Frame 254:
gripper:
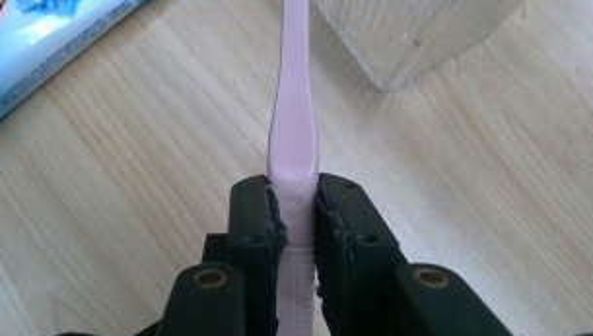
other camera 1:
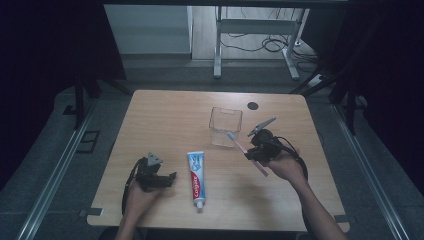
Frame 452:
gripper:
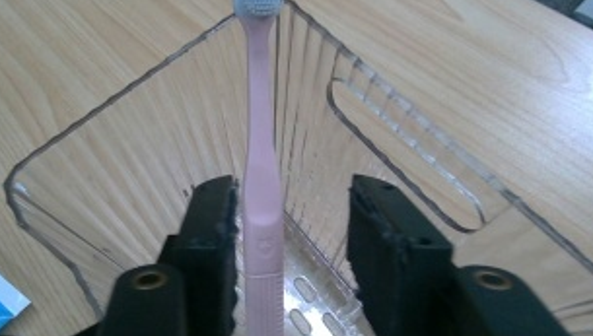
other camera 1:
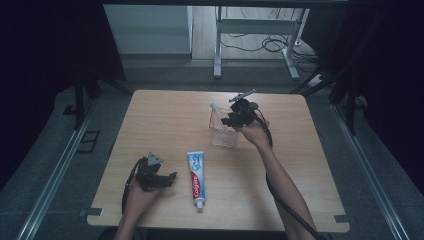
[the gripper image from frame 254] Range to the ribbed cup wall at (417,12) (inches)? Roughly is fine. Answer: approximately 7 inches
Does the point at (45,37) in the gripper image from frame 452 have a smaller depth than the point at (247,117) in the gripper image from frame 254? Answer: nope
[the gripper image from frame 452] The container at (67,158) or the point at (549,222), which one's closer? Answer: the container at (67,158)
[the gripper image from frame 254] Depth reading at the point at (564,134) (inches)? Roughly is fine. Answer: approximately 9 inches
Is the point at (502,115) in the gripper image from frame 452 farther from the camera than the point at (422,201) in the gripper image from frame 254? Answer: yep
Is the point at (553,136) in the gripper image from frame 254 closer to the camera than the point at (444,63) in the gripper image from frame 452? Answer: yep
